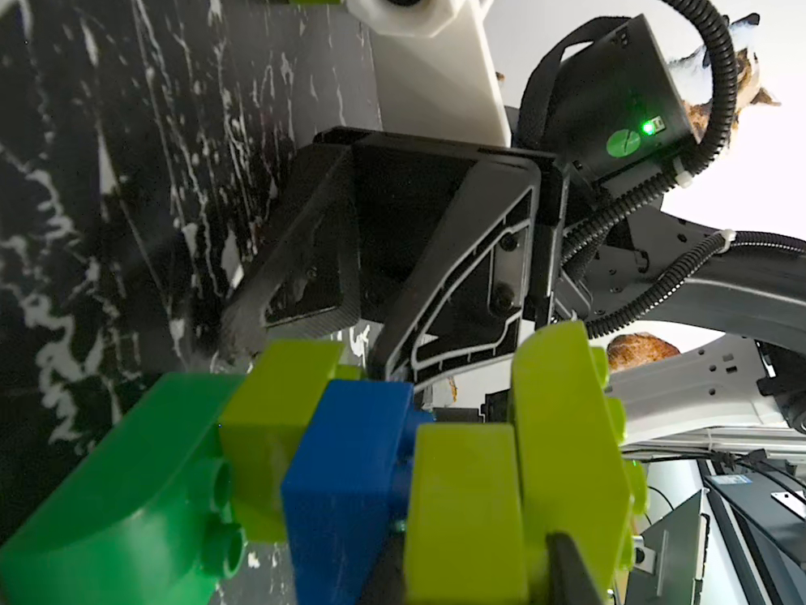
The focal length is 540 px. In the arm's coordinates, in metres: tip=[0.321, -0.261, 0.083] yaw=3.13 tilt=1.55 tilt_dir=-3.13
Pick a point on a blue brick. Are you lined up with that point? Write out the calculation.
Blue brick: at (337, 491)
Spot straight below the gripper: (170, 552)
Error right in the image ≈ 0.009 m
Error up in the image ≈ 0.004 m
Image right, in the arm's axes = (cos(yaw), sin(yaw)) = (cos(3.13), sin(3.13)) = (-1.000, 0.012)
Image up, in the arm's axes = (-sin(yaw), cos(yaw)) = (-0.012, -1.000)
Move = error right · image right + error up · image up = 0.009 · (-1.000, 0.012) + 0.004 · (-0.012, -1.000) = (-0.009, -0.004) m
New position = tip + move = (0.321, -0.261) + (-0.009, -0.004) = (0.312, -0.265) m
Distance to move = √((-0.009)² + (-0.004)²) = 0.010 m
Lined up (within 0.02 m)? 0.010 < 0.02, so yes
